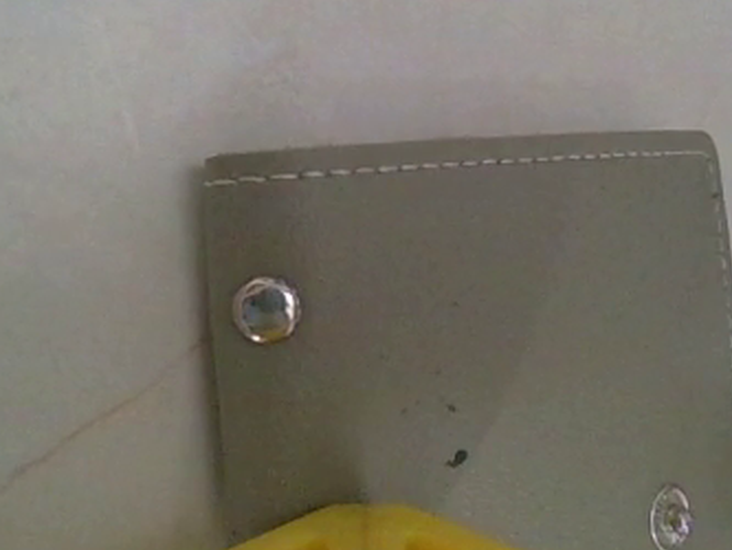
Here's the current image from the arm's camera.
Q1. Need depth of the card holder located at (473, 320) from the camera. Answer in cm. Number only.
A1. 10.1

Q2. Which is farther away in this picture, the spot at (27, 315) or the spot at (675, 414)?
A2. spot at (675, 414)

Q3. how far away is the spot at (64, 179) from the camera in this shot
Answer in cm. Number only.
A3. 8.4

Q4. Is the spot at (212, 201) nearer the camera than the spot at (693, 69) is? (yes/no)
A4. yes

Q5. What distance separates the card holder located at (473, 320) from the spot at (212, 201), in cm? Number only.
A5. 3.3

Q6. If you measured straight from the spot at (693, 69) to the spot at (64, 179) with a ruler, what would you get, in cm? Number only.
A6. 11.1

Q7. Could you estimate how far the spot at (548, 203) is from the camera, in cm? Number only.
A7. 10.7

